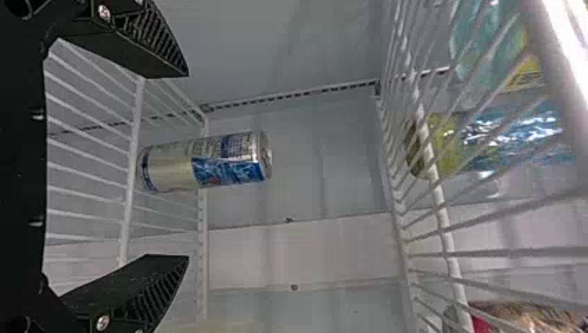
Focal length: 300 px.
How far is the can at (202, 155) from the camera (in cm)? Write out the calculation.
Real span ≈ 4.8 cm
Opposite edges: (201, 139), (206, 186)
Apparent span = sqrt((206 - 201)^2 + (186 - 139)^2) = 47 px
Distance from the camera = focal length * real span / apparent span = 300 * 4.8 / 47 = 30.6 cm
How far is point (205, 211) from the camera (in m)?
0.454
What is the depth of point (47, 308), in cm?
8.4
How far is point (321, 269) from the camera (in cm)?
40.8
